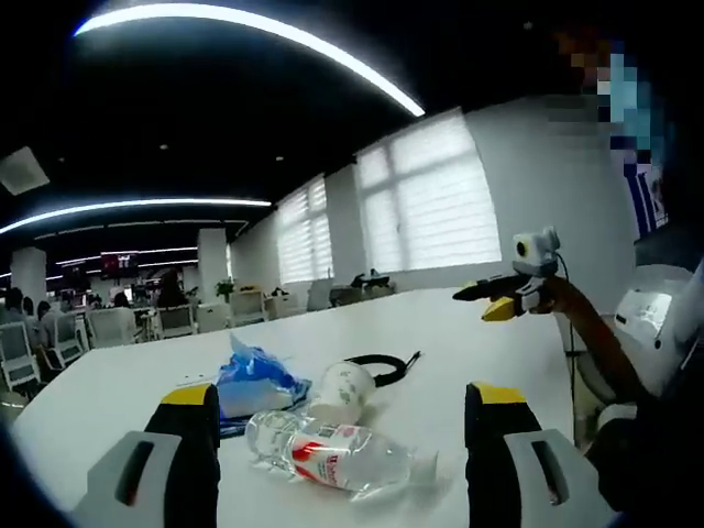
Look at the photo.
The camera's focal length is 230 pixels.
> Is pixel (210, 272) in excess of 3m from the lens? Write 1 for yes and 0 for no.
1
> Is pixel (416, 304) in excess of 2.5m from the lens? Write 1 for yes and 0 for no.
0
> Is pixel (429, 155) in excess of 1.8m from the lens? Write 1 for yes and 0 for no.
1
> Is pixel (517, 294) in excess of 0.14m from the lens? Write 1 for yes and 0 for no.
1
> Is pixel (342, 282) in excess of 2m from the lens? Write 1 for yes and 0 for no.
1
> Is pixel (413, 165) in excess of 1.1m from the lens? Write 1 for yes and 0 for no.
1
